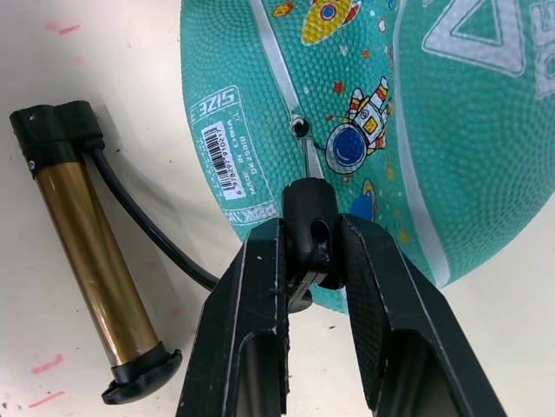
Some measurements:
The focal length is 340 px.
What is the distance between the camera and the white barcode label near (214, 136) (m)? 0.135m
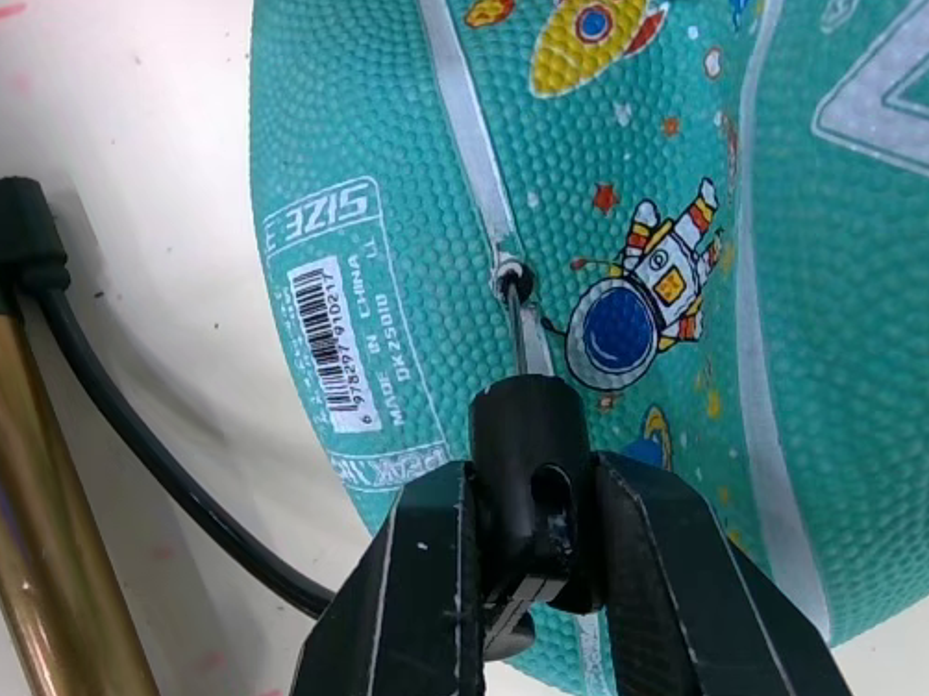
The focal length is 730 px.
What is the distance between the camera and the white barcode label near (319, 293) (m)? 0.131m
